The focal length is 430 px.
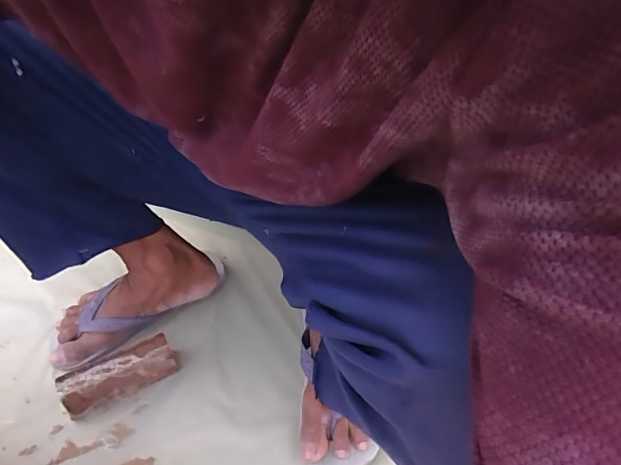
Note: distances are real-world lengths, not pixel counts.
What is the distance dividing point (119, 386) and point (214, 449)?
133mm

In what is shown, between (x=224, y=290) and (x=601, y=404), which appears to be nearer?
(x=601, y=404)

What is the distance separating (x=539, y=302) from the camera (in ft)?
0.326

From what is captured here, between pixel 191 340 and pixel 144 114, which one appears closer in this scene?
pixel 144 114

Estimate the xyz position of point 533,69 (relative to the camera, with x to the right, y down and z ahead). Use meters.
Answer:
(0.051, -0.037, 0.099)

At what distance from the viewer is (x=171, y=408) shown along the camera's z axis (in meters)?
0.502

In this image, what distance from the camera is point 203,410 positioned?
0.501 m

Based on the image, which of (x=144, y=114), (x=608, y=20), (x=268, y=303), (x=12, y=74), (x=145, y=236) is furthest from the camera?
(x=268, y=303)

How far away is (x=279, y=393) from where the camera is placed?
1.707 ft

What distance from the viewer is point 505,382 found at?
107 millimetres

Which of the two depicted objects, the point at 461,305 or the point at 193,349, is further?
the point at 193,349

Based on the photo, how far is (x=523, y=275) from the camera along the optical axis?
0.355 feet

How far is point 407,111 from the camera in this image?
0.131 meters

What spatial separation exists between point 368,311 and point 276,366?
0.378 meters

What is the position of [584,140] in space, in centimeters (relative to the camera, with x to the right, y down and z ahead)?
(5.8, -2.0, 9.2)

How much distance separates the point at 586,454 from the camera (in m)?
0.090

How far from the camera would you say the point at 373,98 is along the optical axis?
0.519 feet

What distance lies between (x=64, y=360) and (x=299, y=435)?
1.004ft

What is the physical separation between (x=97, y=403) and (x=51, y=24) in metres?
0.422

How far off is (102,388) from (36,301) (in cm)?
22.3

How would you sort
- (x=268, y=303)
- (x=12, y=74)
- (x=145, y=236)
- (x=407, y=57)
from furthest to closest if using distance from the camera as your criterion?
(x=268, y=303) > (x=145, y=236) > (x=12, y=74) > (x=407, y=57)

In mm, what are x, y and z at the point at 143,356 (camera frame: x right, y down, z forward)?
(-194, 144, 493)

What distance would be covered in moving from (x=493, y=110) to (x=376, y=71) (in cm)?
4.9
